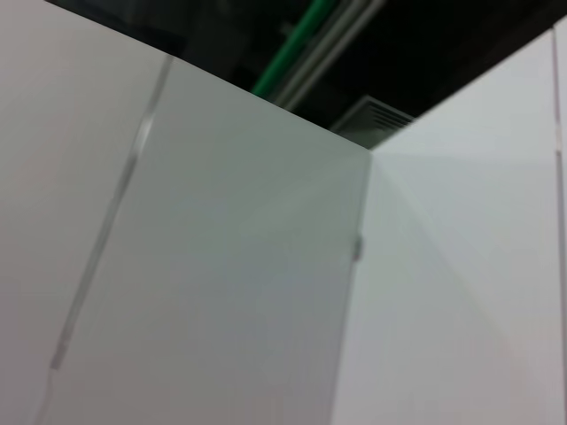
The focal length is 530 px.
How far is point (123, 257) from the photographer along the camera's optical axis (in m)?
0.725

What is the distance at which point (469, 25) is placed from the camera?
2.494 meters

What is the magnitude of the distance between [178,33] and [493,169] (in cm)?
241.3

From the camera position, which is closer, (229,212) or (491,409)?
(491,409)

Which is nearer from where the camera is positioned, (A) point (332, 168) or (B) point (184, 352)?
(B) point (184, 352)

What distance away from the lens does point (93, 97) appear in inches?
30.31

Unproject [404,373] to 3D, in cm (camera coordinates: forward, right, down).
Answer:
(70.4, 15.0, 20.8)

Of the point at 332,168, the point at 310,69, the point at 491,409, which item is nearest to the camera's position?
the point at 491,409

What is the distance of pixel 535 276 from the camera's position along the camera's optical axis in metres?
0.572

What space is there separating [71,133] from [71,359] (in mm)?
302

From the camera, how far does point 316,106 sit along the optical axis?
312.1 centimetres

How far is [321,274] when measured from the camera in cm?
86.4

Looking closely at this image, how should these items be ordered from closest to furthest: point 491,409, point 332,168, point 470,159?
point 491,409, point 470,159, point 332,168

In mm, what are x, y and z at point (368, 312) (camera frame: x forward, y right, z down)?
(823, 122, 150)

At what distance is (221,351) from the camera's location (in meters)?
0.750

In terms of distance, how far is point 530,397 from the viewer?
52.9 centimetres

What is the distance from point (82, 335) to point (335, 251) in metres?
0.407

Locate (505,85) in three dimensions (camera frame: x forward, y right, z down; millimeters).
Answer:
(704, 280, -168)

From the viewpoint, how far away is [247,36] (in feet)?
8.843

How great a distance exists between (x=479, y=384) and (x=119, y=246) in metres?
0.479

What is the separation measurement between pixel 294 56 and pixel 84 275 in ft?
6.375

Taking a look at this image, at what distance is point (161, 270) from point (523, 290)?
457 millimetres
